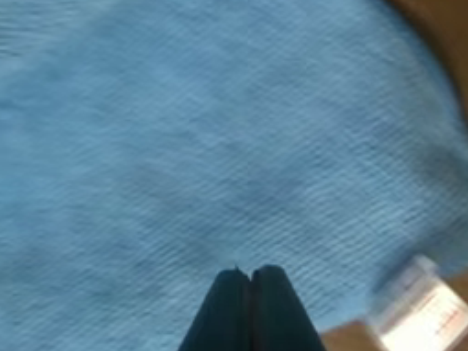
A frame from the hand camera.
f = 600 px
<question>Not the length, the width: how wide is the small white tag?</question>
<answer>Best guess: 26 mm.</answer>
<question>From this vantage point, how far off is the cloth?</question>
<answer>About 171 mm from the camera.</answer>
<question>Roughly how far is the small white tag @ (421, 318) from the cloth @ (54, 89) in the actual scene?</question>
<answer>I get 124 mm.</answer>
